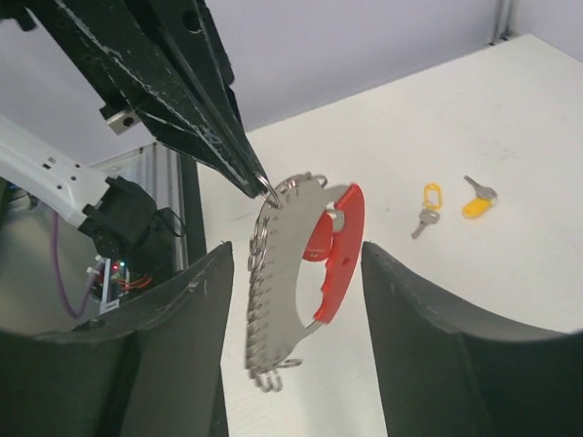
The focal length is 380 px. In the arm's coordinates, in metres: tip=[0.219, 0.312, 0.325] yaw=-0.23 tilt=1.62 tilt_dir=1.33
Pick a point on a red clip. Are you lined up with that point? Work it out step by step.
Red clip: pixel (343, 249)
Spot straight below the gripper: (366, 432)
Gap right in the image ≈ 0.013 m (as if seen from straight overhead; perspective puts the point's pixel left of the landing spot)
Gap up in the image ≈ 0.044 m
Image right, in the arm's axes = (cos(yaw), sin(yaw)) = (cos(-0.23), sin(-0.23)) = (0.974, -0.228)
Image up, in the arm's axes = (-sin(yaw), cos(yaw)) = (0.228, 0.974)
Move = gap right * image right + gap up * image up = 0.013 * (0.974, -0.228) + 0.044 * (0.228, 0.974) = (0.023, 0.040) m
Target = tip + move = (0.219, 0.312) + (0.023, 0.040) = (0.242, 0.352) m
Length of the move = sqrt(0.023^2 + 0.040^2) = 0.046 m
Lined up (within 0.02 m)? 0.046 >= 0.02, so no
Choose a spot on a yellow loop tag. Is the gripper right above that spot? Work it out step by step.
Yellow loop tag: pixel (432, 187)
Spot straight below the gripper: (366, 432)
Gap right in the image ≈ 0.132 m
Gap up in the image ≈ 0.305 m
Image right, in the arm's axes = (cos(yaw), sin(yaw)) = (cos(-0.23), sin(-0.23)) = (0.974, -0.228)
Image up, in the arm's axes = (-sin(yaw), cos(yaw)) = (0.228, 0.974)
Move = gap right * image right + gap up * image up = 0.132 * (0.974, -0.228) + 0.305 * (0.228, 0.974) = (0.198, 0.267) m
Target = tip + move = (0.219, 0.312) + (0.198, 0.267) = (0.417, 0.579) m
Length of the move = sqrt(0.198^2 + 0.267^2) = 0.332 m
Lined up (within 0.02 m)? 0.332 >= 0.02, so no
